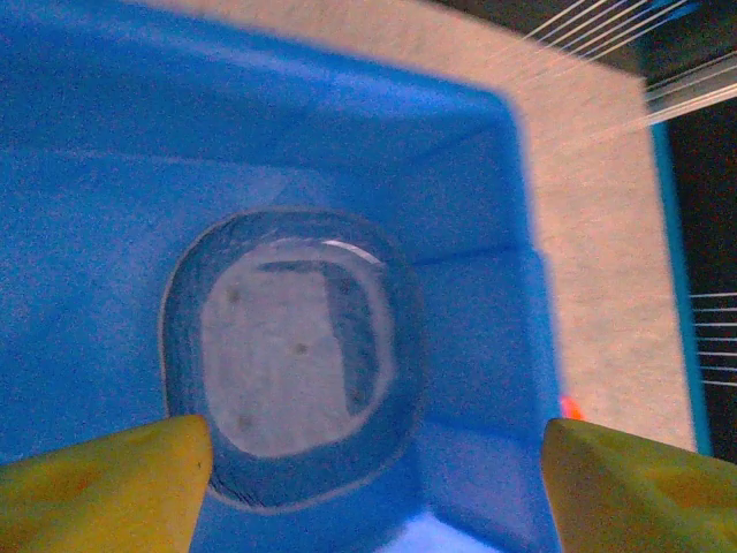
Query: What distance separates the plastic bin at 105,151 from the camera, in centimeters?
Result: ~19.1 centimeters.
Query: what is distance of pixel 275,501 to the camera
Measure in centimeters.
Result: ~21.2 centimeters.
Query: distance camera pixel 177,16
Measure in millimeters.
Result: ~125 millimeters.
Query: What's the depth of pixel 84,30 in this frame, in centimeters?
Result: ~11.5 centimeters.
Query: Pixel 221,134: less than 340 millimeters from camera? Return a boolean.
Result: True
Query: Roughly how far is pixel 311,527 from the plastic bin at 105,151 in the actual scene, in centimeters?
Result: ~20.8 centimeters.
